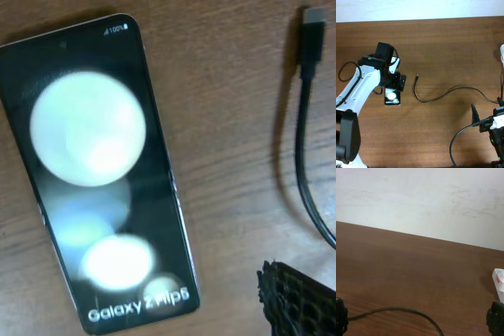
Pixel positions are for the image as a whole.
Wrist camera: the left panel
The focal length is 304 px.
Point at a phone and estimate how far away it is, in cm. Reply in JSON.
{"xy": [93, 177], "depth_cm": 15.4}
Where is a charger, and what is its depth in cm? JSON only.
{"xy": [302, 176], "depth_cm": 15.5}
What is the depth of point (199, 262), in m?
0.175
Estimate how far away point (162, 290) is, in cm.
17.2
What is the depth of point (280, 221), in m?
0.171
